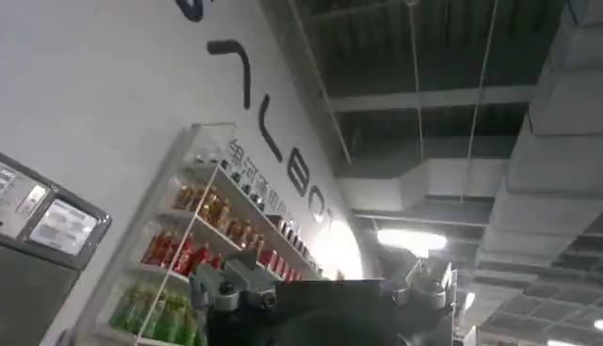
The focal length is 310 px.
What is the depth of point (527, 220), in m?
4.83
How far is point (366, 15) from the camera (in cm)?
375.7
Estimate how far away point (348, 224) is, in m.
6.04
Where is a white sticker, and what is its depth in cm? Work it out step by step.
Location: (63, 228)
Endpoints: (42, 217), (85, 240)
Apparent span = √((85 − 42)² + (240 − 217)²) = 49 px
Real span ≈ 9.5 cm
Depth = focal length × real span ÷ apparent span = 310 × 9.5 ÷ 49 = 60.1 cm
